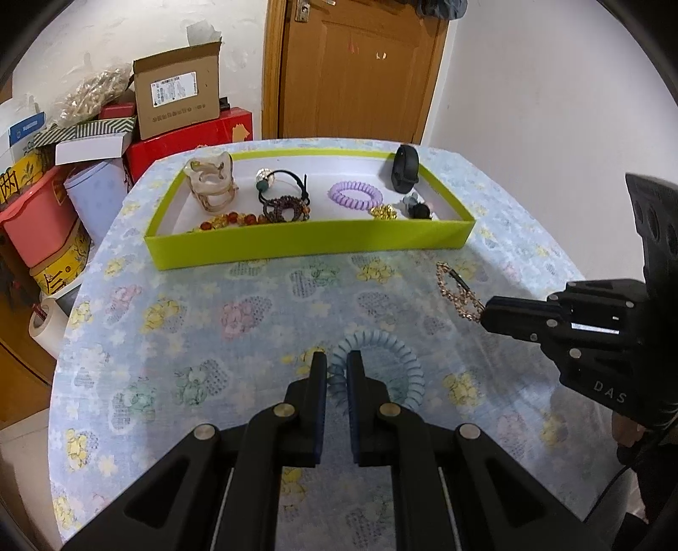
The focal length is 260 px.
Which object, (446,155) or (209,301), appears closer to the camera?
(209,301)

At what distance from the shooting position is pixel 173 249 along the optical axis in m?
0.162

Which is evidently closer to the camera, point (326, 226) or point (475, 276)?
point (326, 226)

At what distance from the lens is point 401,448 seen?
0.199ft

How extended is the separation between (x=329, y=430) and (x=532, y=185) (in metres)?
1.342

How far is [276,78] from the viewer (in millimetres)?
675

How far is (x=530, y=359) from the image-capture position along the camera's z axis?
0.510 feet

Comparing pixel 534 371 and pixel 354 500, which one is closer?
pixel 354 500

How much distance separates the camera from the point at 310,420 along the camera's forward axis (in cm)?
7.6

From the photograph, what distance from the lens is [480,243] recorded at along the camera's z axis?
0.795ft

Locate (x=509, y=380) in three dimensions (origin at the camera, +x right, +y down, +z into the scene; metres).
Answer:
(0.120, 0.062, 0.143)

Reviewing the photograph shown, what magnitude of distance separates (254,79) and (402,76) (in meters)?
0.692

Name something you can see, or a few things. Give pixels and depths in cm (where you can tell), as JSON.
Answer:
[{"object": "pink bin", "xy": [38, 221]}, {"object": "gold hair clip", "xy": [456, 288], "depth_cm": 15.6}, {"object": "tape roll", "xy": [45, 326]}, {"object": "purple coil tie", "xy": [355, 194]}, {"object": "wooden door", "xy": [360, 68], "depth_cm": 76.9}, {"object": "blue coil hair tie", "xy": [394, 352]}]

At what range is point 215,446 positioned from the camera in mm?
61

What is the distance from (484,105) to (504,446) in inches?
56.89

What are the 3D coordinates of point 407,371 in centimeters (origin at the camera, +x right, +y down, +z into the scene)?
(3.8, 4.3, 12.9)

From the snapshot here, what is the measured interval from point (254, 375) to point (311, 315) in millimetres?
53

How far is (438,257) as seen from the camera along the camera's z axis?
21.6 centimetres
